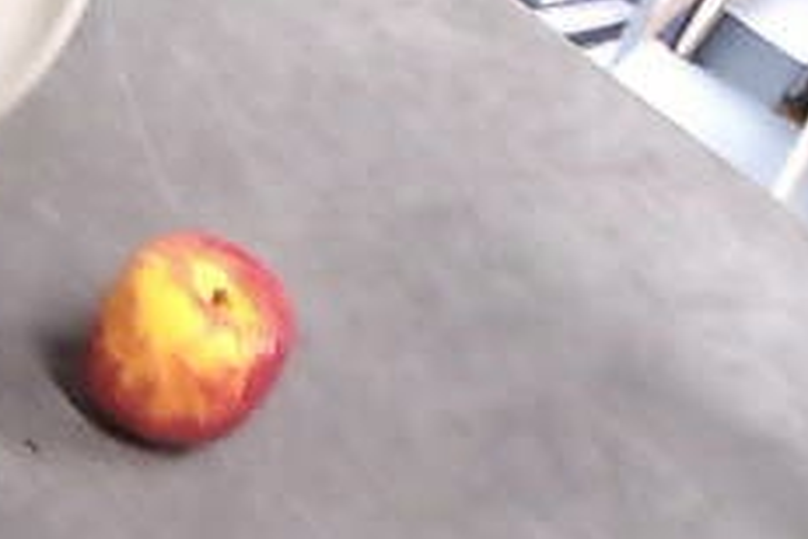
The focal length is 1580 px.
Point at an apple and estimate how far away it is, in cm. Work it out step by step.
Location: (197, 323)
Opposite edges: (140, 438), (236, 247)
Apparent span = sqrt((236 - 140)**2 + (438 - 247)**2) = 214 px
Real span ~ 7.7 cm
Distance from the camera = focal length * real span / apparent span = 1580 * 7.7 / 214 = 56.9 cm
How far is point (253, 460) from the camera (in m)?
0.597
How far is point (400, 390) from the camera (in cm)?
67.2
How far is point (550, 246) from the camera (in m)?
0.817
